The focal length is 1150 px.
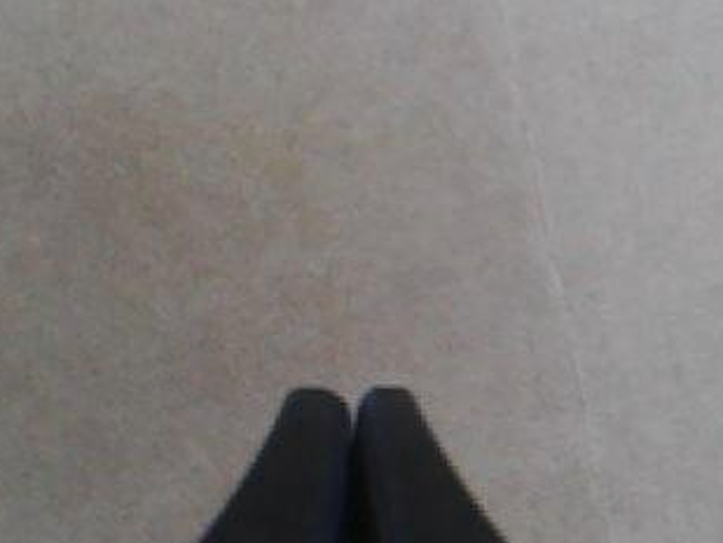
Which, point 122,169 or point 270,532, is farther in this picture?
point 122,169

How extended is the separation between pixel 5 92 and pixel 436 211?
0.067m

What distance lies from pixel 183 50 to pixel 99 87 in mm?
14

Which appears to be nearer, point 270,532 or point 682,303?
point 270,532

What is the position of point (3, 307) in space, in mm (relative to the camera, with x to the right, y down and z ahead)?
(-56, 6, 180)

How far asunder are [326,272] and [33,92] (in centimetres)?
5.2

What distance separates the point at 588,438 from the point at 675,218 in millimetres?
38

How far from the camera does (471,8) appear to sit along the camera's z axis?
0.167 meters

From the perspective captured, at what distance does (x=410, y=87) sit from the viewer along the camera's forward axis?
0.560ft

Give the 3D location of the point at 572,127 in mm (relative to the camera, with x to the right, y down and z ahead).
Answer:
(32, -22, 173)

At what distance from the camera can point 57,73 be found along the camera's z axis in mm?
169

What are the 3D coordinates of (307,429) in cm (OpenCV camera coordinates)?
(-0.5, 1.5, 10.8)

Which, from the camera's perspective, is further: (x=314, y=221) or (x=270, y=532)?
(x=314, y=221)

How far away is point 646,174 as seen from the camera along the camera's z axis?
17.5cm

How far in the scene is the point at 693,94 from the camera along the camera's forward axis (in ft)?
0.562

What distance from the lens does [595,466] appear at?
0.189m

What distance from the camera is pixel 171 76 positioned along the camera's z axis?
0.556 ft

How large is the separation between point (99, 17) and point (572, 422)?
0.096 meters

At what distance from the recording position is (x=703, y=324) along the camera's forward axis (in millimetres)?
182

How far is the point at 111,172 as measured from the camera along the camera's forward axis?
17.4cm

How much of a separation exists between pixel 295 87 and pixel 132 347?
4.8 cm
